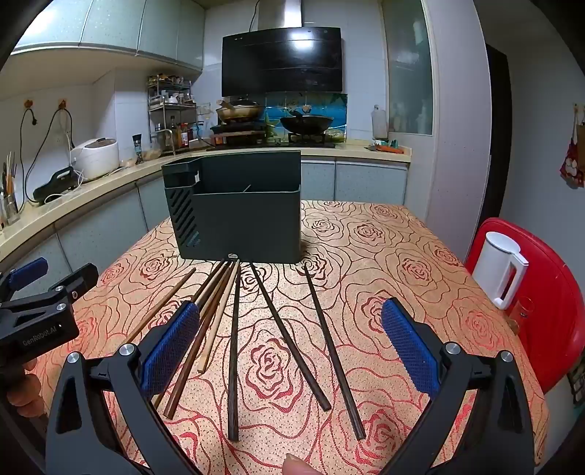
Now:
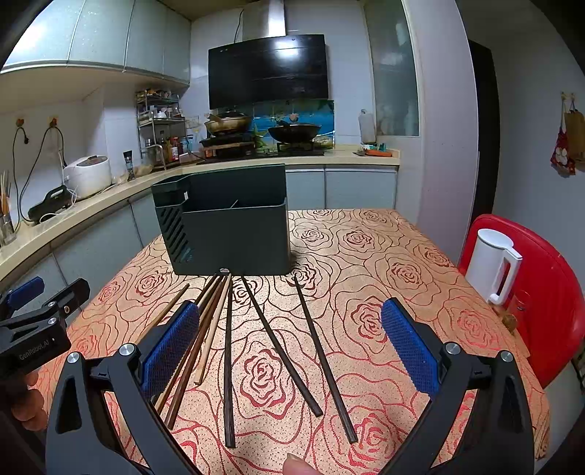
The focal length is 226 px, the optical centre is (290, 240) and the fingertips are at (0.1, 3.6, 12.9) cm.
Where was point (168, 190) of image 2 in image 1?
[179, 171]
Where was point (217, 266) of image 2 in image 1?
[225, 252]
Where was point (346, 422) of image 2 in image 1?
[355, 417]
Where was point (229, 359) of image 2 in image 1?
[235, 347]
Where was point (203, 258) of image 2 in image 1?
[211, 243]
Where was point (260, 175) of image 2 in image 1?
[275, 161]
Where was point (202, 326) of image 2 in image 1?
[207, 313]
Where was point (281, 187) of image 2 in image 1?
[296, 174]
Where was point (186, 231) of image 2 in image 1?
[195, 215]
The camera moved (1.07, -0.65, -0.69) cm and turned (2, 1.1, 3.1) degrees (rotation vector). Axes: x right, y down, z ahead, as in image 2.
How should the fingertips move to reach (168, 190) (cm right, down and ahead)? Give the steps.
Match in image 1: (179, 171)
Lens distortion: too large to triangulate
Depth by eye ≈ 29.5 cm
Right of the camera ≈ -18.1 cm
Down from the camera ≈ -7.3 cm
From the fingertips = (right, down, depth) − fingertips = (-18.1, -7.3, 29.5) − (0.1, 3.6, 12.9) = (-18.2, -10.9, 16.6) cm
Between the fingers? no
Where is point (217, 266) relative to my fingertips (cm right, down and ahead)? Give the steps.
Match in image 1: (225, 252)
Lens distortion: small
Without the rotation = (225, 252) rotated by (-2, -1.1, -3.1) degrees = (221, 264)
Parallax in x = 221 − 217 = 4 px, too small to triangulate
Depth by eye ≈ 35.0 cm
Right of the camera ≈ -11.8 cm
Down from the camera ≈ 4.3 cm
From the fingertips = (right, down, depth) − fingertips = (-11.8, 4.3, 35.0) − (0.1, 3.6, 12.9) = (-11.9, 0.7, 22.1) cm
Between the fingers? no
